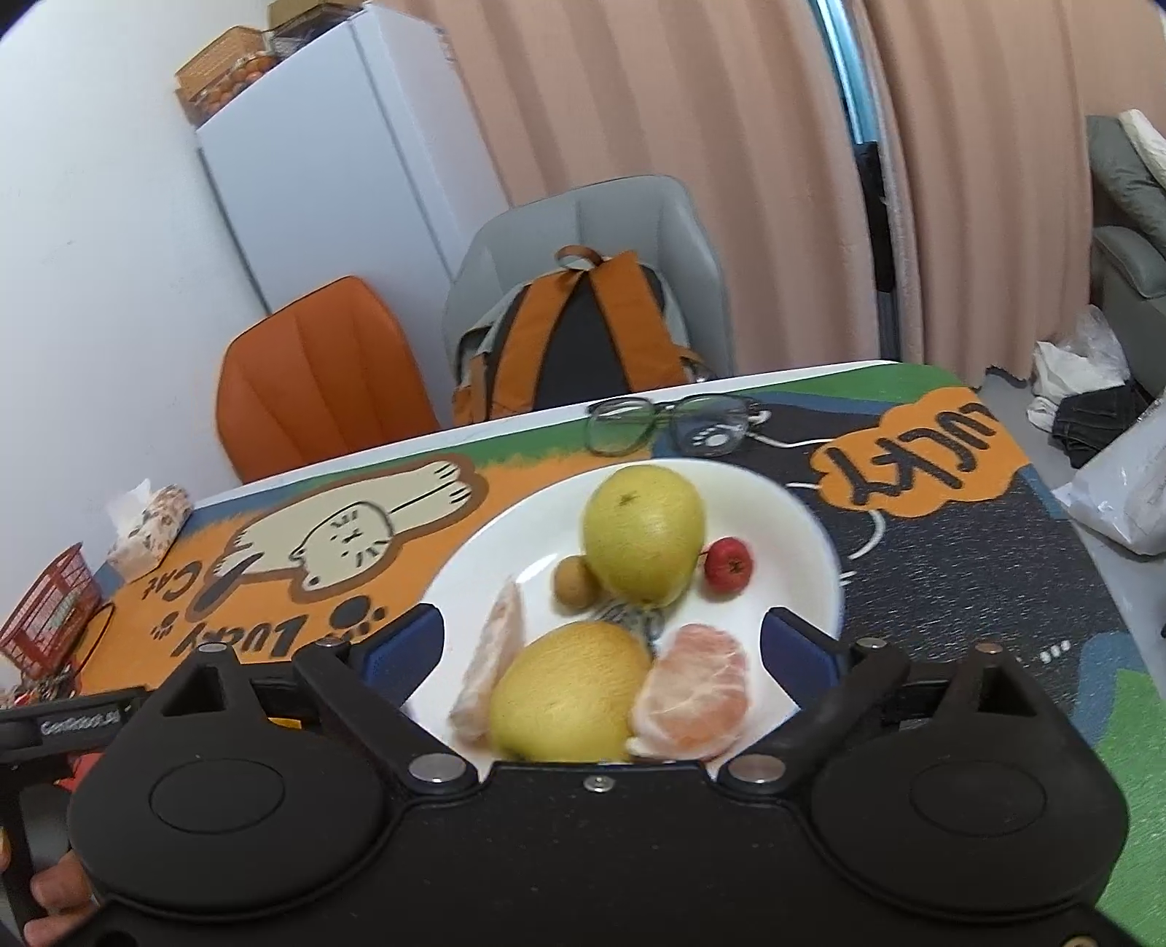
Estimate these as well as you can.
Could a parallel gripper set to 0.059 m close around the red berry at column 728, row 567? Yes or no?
yes
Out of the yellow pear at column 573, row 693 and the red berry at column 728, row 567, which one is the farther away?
the red berry
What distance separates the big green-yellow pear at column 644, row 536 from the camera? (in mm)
241 mm
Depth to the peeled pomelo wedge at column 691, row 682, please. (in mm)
186 mm
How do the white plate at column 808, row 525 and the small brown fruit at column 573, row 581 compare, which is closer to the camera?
the white plate
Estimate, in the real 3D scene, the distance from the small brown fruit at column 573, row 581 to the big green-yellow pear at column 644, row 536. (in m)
0.053 m
